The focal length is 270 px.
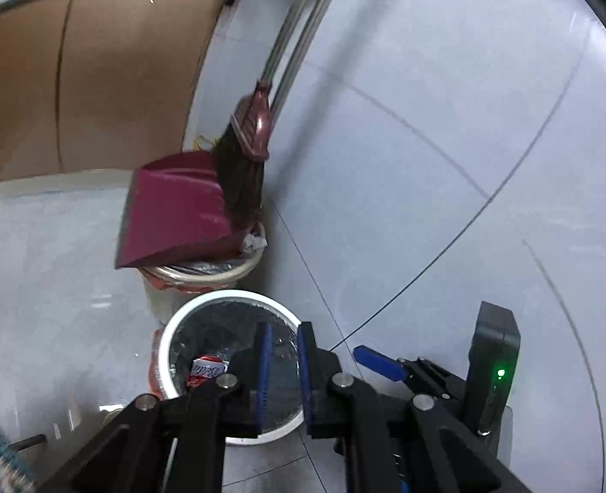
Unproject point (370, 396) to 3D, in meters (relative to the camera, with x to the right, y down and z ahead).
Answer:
(0.020, 0.043, 0.066)

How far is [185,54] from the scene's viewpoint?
0.561 m

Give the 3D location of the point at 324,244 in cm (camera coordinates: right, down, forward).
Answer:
(3.6, -0.4, 44.8)

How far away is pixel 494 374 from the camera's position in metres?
0.106

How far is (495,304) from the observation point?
0.215m

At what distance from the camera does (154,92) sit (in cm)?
60.9

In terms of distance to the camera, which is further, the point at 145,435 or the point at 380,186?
the point at 380,186

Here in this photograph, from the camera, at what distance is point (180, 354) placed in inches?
13.45

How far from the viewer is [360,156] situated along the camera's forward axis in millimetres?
366

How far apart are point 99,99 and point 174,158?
0.408 meters

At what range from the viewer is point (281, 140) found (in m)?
0.540

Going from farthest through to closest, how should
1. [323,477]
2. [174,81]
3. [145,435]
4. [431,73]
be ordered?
[174,81] → [323,477] → [431,73] → [145,435]

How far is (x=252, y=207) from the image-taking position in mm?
352

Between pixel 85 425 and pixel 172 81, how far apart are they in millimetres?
936

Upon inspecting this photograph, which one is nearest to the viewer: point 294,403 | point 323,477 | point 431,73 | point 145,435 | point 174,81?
point 145,435

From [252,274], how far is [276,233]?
0.549ft

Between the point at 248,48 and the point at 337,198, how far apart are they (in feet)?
1.448

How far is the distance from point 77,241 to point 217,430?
2.790 ft

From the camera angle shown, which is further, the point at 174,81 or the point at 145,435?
the point at 174,81

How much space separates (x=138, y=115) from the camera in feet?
2.089

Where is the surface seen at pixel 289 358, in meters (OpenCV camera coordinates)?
(-0.023, 0.201, 0.447)

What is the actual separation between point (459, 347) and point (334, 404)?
255 mm
